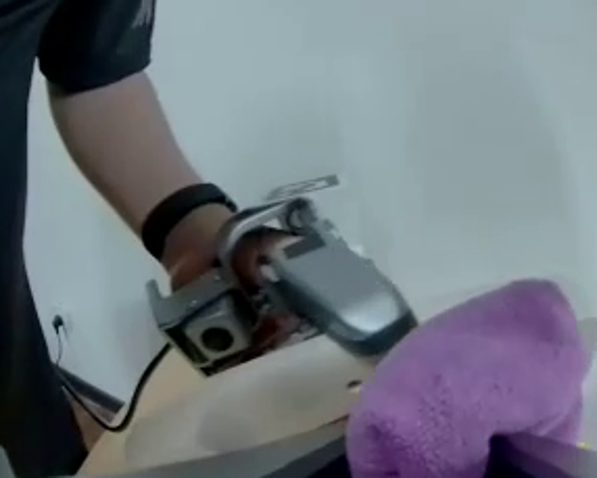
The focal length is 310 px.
> In terms of depth, which comes first from the camera: point x=278, y=462 or point x=395, y=61?
Point x=278, y=462
> In terms of depth, which comes first from the camera: the purple cloth at x=460, y=418 or point x=261, y=259?
The purple cloth at x=460, y=418
> In terms of depth, which comes first from the camera: point x=533, y=376 or point x=568, y=115?
Point x=533, y=376
> In terms of depth, which comes first from the camera: point x=301, y=65 or point x=508, y=418?
Point x=508, y=418
